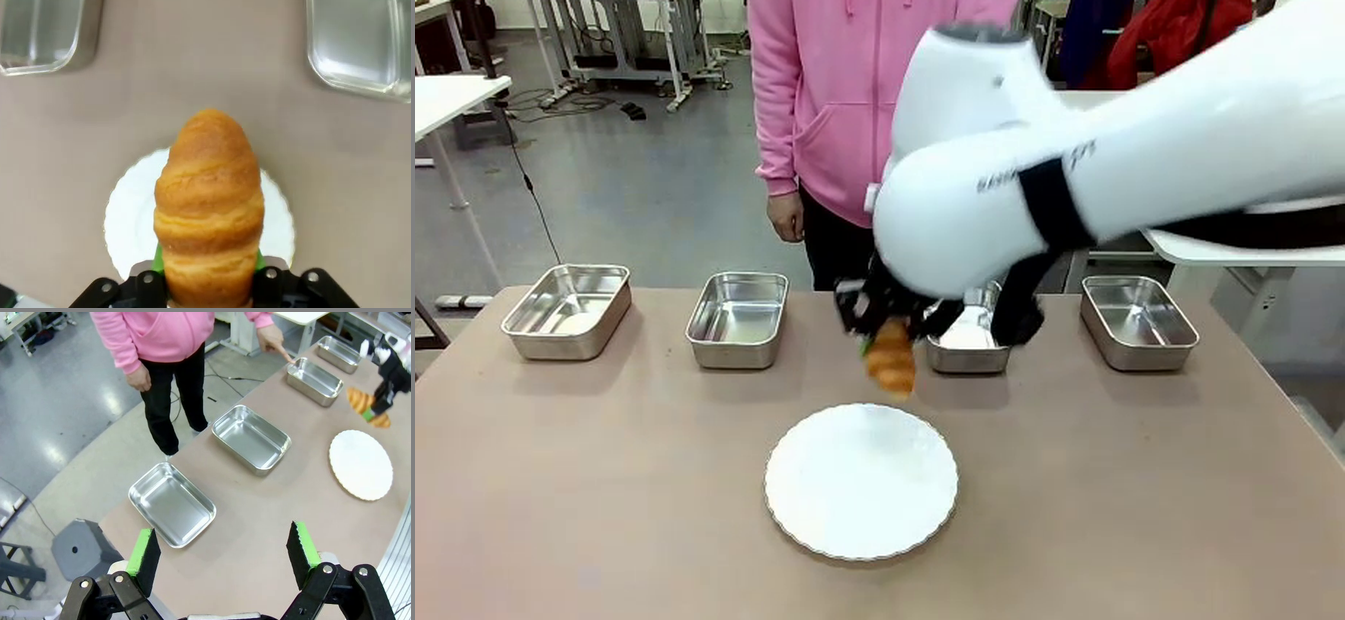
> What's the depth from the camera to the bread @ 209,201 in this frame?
Around 9.6 cm.
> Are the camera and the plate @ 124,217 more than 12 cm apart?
Yep.
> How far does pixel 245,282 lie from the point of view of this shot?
Around 9.9 cm.
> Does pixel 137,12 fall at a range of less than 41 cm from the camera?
Yep.
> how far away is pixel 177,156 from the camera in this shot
Around 10.3 cm.
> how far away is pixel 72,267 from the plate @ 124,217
Around 14.5 cm.
